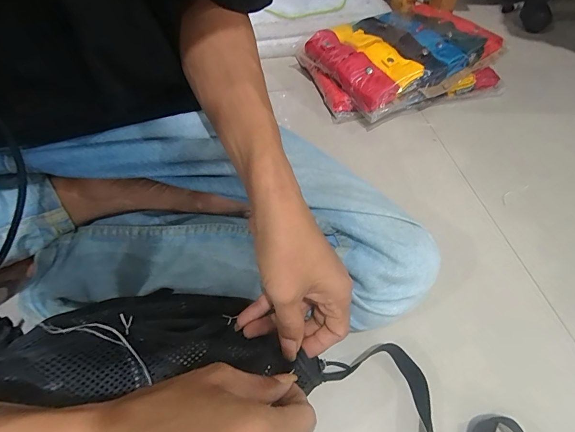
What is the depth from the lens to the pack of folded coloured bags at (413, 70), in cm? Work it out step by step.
Edge pixels: (317, 88), (501, 36)
True span parallel to the image plane: about 33.9 cm
Apparent span = sqrt((501 - 317)^2 + (88 - 36)^2) = 191 px
Focal length: about 350 px
Depth = focal length * true span / apparent span = 350 * 33.9 / 191 = 62.1 cm
